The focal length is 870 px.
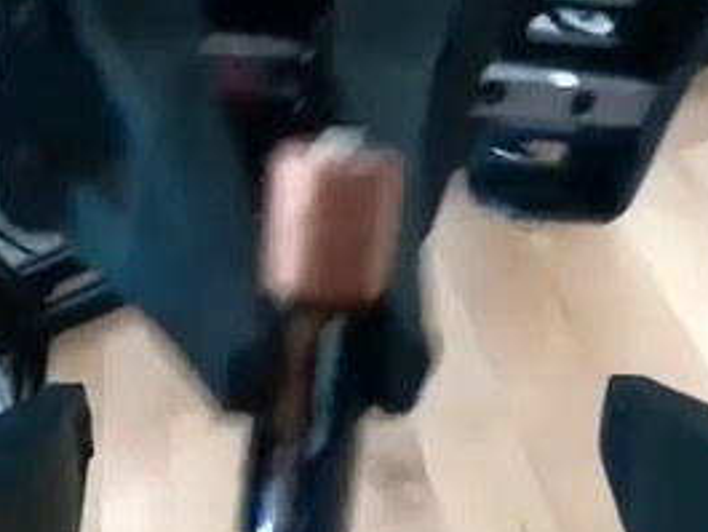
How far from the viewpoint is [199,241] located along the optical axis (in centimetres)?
10.6

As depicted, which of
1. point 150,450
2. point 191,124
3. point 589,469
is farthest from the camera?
point 150,450

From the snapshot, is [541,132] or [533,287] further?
[533,287]

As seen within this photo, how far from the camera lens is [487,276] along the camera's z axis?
51.0cm

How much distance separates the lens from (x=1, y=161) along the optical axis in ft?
0.459

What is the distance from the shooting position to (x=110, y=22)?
0.122 metres

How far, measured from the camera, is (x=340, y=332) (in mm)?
96

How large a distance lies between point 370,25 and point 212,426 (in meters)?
0.401

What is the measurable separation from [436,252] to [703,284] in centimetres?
14.9

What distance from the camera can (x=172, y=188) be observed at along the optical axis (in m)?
0.111

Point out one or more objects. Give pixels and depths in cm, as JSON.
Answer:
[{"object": "battery", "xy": [321, 332], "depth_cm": 9.6}]

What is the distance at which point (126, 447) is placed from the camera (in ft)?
1.692

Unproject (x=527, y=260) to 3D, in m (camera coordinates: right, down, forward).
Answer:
(0.097, -0.003, 0.507)

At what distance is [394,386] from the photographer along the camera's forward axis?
0.098 m

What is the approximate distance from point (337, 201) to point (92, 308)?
54.9cm

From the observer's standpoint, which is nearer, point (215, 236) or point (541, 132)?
point (215, 236)

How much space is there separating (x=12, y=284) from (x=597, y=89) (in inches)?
19.74

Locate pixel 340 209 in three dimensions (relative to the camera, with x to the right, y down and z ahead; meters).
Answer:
(-0.002, -0.006, 0.091)
